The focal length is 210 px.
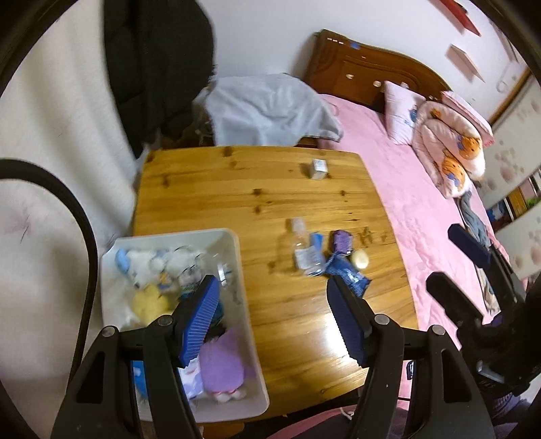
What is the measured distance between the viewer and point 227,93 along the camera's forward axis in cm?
68.0

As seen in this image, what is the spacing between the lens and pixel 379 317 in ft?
0.257

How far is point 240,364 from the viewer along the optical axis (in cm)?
25.9

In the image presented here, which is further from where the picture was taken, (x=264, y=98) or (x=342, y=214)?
(x=264, y=98)

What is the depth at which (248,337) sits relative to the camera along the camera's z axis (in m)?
0.269

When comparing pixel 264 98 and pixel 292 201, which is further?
pixel 264 98

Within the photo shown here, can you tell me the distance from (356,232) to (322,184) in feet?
0.491

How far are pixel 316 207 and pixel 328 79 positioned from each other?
2.786 feet

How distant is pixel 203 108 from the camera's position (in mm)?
657

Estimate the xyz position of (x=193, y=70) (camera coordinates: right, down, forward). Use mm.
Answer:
(-207, -422, 413)

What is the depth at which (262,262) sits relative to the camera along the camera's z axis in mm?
401

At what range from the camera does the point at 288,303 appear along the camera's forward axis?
371mm

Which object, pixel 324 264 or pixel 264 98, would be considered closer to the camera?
pixel 324 264

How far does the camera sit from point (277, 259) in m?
0.407

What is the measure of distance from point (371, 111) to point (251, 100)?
0.746 meters

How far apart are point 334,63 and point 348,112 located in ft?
0.921

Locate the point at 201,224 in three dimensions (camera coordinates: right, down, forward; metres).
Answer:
(-0.140, -0.006, 0.409)
